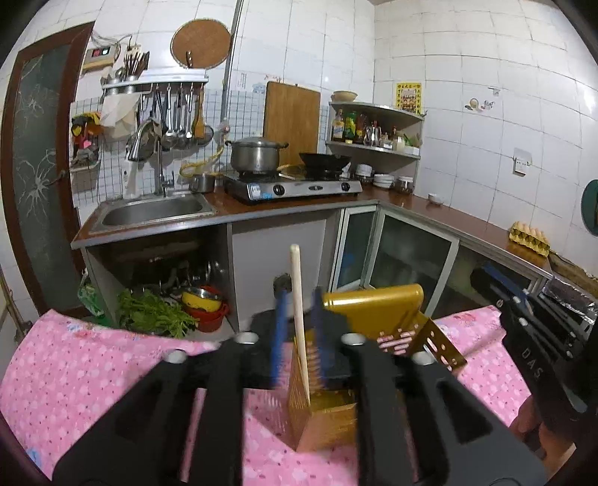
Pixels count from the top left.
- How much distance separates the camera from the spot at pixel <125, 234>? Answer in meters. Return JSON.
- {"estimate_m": 0.60}
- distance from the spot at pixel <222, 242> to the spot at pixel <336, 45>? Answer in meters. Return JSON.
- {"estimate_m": 1.70}
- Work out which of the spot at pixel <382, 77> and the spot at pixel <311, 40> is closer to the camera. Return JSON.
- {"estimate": "spot at pixel <311, 40>"}
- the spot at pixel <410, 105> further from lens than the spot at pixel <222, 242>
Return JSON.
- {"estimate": true}
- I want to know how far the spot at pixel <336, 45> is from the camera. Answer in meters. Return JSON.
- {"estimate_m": 1.33}
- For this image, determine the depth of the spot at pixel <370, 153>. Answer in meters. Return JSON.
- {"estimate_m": 1.80}
